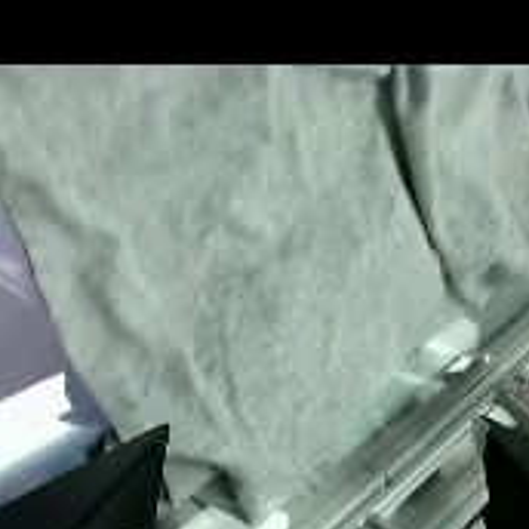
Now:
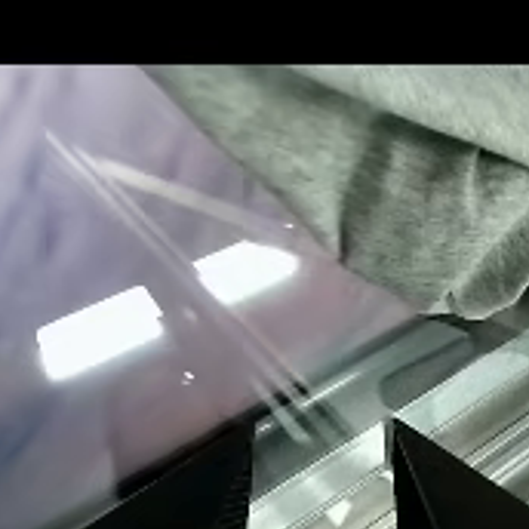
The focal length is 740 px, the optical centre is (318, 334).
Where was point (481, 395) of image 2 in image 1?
[393, 410]
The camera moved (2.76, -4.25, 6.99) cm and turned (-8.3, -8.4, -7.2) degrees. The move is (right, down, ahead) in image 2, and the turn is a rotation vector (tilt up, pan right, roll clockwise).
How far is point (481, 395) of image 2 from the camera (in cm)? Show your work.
Match in image 1: (393, 410)
Lens distortion: small
Corrected for the turn = (393, 410) rotated by (8.3, 8.4, 7.2) degrees = (501, 319)
Shift in y = 319 − 395 = -76 px
Pixels from centre = 319 − 334 = -15 px
Depth = (focal length × move down − pixels from centre × move ahead) / shift = (740 × (-4.25) − (-15) × 6.99) / (-76) = (-3145 − (-104.85)) / (-76) = -3040.15 / (-76) = 40.0 cm
